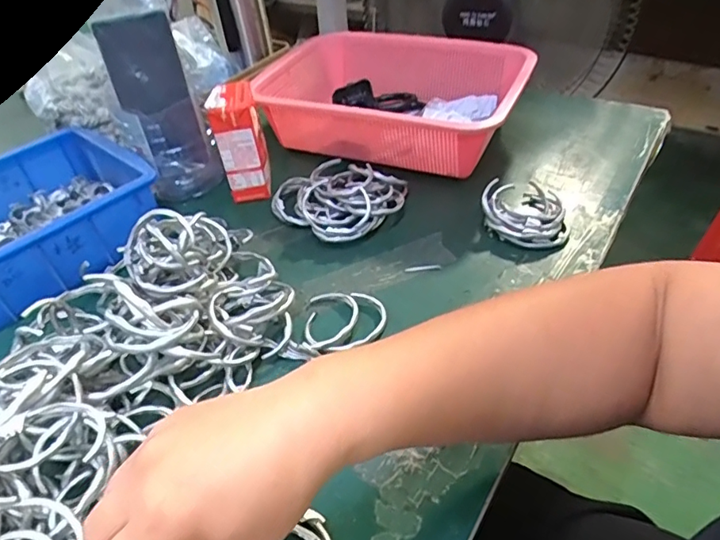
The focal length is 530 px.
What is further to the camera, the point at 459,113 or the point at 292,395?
the point at 459,113

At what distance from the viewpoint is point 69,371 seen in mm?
332

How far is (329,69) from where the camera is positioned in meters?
0.710

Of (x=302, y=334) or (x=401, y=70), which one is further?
(x=401, y=70)

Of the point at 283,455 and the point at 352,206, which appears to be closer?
the point at 283,455

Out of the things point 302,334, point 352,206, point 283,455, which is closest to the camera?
point 283,455

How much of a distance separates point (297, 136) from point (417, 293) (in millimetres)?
267

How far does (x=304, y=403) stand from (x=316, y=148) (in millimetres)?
436

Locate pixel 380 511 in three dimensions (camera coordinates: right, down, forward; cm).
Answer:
(1.2, 14.5, 31.6)

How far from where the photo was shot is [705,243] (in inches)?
49.07

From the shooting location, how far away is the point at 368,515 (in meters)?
0.315

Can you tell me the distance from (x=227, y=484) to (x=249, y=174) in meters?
0.390

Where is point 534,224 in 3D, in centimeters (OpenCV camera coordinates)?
(15.7, -4.2, 47.5)

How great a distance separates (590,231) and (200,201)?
397 mm

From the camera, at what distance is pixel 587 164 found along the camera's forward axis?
57.2 cm

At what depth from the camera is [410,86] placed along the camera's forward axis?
72.9 centimetres

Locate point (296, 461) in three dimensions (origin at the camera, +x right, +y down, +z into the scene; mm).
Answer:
(-27, 80, 220)

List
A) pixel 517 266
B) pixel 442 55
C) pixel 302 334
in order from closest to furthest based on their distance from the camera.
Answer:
pixel 302 334 → pixel 517 266 → pixel 442 55

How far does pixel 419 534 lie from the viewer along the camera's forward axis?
0.304m

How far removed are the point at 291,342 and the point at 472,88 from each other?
0.439m

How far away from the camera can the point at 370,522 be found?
0.312 metres

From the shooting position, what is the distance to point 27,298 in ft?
1.489

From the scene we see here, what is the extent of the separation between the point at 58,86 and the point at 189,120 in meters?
0.184
